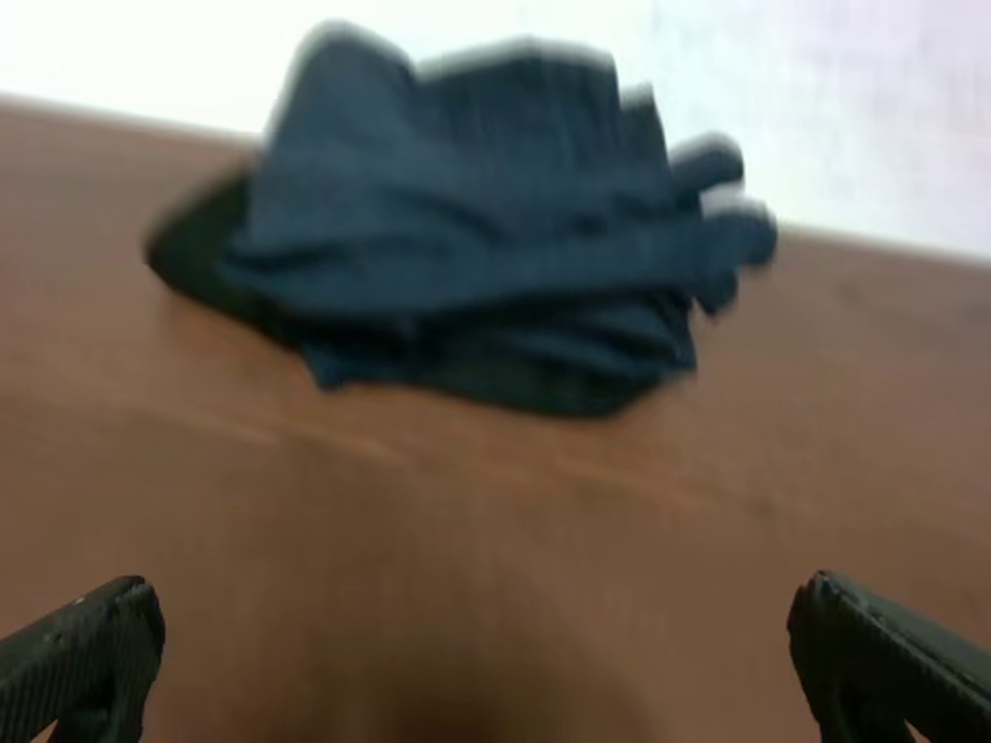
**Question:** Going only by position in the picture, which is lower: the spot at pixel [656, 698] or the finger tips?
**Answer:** The spot at pixel [656, 698].

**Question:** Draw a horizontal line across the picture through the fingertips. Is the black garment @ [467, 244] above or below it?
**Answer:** Above.

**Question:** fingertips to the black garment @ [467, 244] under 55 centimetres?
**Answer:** Yes.

